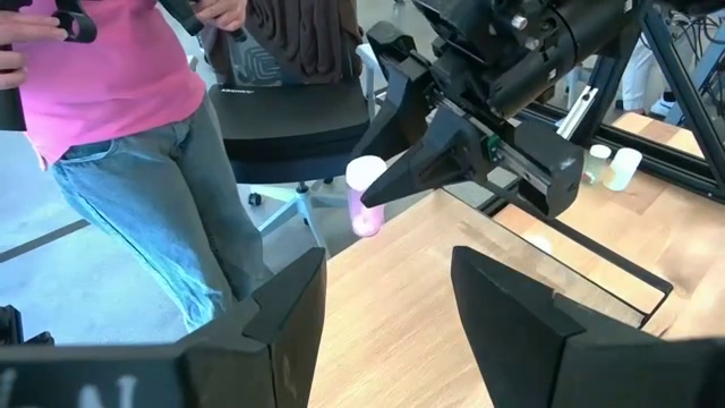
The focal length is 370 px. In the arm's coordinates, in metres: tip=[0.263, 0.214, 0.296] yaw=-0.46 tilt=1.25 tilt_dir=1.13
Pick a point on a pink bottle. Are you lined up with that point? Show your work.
Pink bottle: at (366, 168)
Where the gripper would land, going straight down: below the picture
Error right in the picture ~ -0.008 m
Error up in the picture ~ 0.125 m
Picture right, in the arm's axes = (cos(yaw), sin(yaw)) = (cos(-0.46), sin(-0.46)) = (0.896, -0.444)
Picture up, in the arm's axes = (-sin(yaw), cos(yaw)) = (0.444, 0.896)
Move = error right * picture right + error up * picture up = -0.008 * (0.896, -0.444) + 0.125 * (0.444, 0.896) = (0.048, 0.116) m
Target = tip + move = (0.263, 0.214) + (0.048, 0.116) = (0.311, 0.330) m
Length of the move = sqrt(0.048**2 + 0.116**2) = 0.126 m
Lined up (within 0.02 m)? 0.126 >= 0.02, so no
